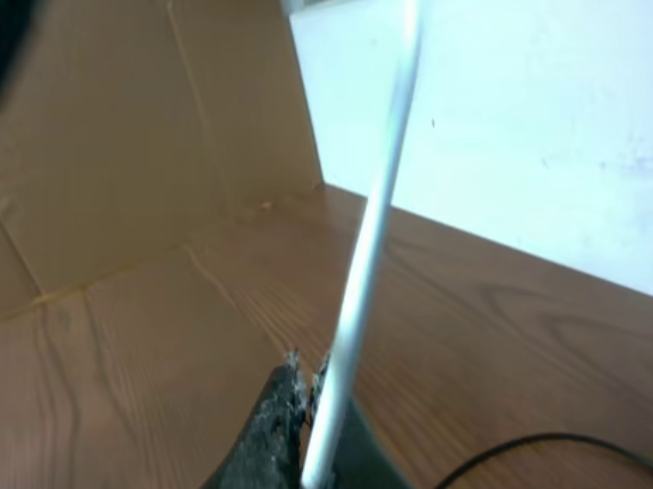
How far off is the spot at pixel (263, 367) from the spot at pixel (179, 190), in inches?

approx 17.9in

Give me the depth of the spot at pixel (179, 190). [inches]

I'd estimate 33.8in.

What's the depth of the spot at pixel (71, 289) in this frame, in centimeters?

I'd estimate 80.8cm.

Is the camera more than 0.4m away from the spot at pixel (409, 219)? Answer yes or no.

Yes.

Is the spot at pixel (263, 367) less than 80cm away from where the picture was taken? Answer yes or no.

Yes.

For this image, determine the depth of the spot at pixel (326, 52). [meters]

That's 0.826m.

